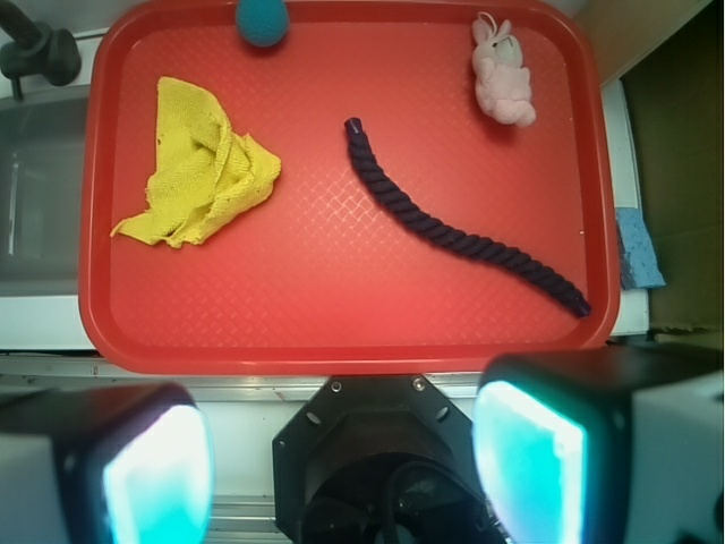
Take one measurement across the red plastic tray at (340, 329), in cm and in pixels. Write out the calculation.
Actual size ~ 41.4 cm
Edge pixels: (84, 187), (611, 187)
Apparent size = 611 - 84 = 527 px
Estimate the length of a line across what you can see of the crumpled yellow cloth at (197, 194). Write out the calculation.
Actual size ~ 10.6 cm
Edge pixels: (182, 246), (224, 111)
Apparent size = sqrt((224 - 182)**2 + (246 - 111)**2) = 141 px
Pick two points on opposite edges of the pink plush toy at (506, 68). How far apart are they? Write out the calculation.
Actual size ~ 3.9 cm
Edge pixels: (474, 73), (525, 66)
Apparent size = sqrt((525 - 474)**2 + (73 - 66)**2) = 51 px
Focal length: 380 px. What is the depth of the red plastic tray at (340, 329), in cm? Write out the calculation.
Distance = focal length * actual size / apparent size = 380 * 41.4 / 527 = 29.9 cm
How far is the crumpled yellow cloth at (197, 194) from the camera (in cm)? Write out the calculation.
Distance = focal length * actual size / apparent size = 380 * 10.6 / 141 = 28.6 cm
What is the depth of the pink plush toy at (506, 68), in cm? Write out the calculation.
Distance = focal length * actual size / apparent size = 380 * 3.9 / 51 = 29.1 cm
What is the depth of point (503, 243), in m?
0.29
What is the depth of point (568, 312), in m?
0.29
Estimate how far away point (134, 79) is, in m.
0.30
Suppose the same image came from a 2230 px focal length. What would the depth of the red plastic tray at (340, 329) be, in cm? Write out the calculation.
Distance = focal length * actual size / apparent size = 2230 * 41.4 / 527 = 175.2 cm
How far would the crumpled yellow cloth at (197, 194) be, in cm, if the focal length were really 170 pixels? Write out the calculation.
Distance = focal length * actual size / apparent size = 170 * 10.6 / 141 = 12.8 cm
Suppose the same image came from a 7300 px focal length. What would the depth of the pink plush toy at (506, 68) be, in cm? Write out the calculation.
Distance = focal length * actual size / apparent size = 7300 * 3.9 / 51 = 558.2 cm
